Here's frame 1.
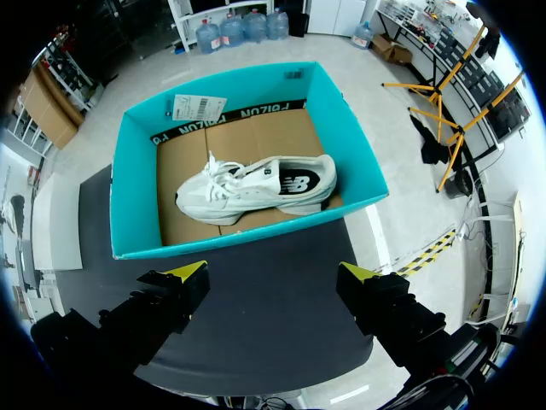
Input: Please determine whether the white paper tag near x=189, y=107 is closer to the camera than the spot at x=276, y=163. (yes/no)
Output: no
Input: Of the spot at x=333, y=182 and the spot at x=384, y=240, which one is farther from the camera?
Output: the spot at x=384, y=240
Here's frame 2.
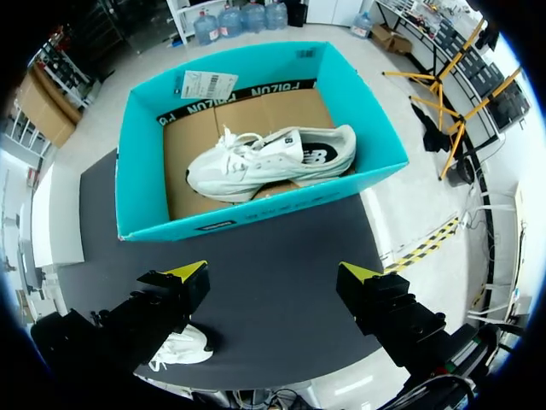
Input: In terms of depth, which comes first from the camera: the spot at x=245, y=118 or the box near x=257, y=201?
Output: the box near x=257, y=201
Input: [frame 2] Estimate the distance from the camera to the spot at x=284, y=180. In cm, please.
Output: 33.2 centimetres
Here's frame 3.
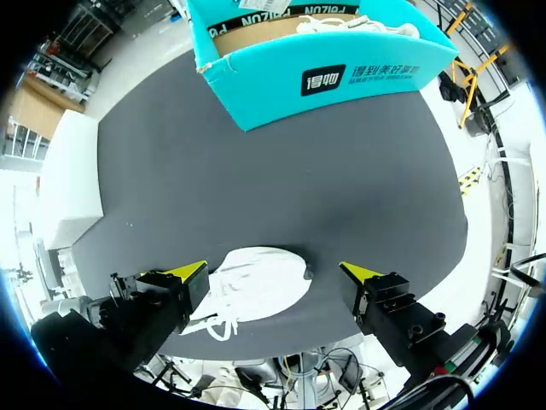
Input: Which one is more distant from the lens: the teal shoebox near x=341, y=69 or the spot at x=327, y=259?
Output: the spot at x=327, y=259
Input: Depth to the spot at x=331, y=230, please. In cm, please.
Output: 25.4 centimetres
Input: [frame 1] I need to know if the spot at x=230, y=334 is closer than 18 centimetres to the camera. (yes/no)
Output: no
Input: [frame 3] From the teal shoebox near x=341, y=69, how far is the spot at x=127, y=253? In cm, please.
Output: 50.4 centimetres
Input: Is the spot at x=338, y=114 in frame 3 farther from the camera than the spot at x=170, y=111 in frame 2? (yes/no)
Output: no
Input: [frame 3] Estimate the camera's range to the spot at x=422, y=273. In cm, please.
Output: 23.7 centimetres
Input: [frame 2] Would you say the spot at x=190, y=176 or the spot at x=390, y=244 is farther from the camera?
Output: the spot at x=390, y=244
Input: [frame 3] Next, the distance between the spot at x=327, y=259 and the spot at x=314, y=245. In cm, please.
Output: 3.1 centimetres
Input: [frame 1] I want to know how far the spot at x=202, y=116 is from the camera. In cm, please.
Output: 35.0 centimetres
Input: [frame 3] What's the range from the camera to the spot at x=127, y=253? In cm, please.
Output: 28.9 centimetres
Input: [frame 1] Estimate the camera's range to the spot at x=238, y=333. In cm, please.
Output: 29.4 centimetres
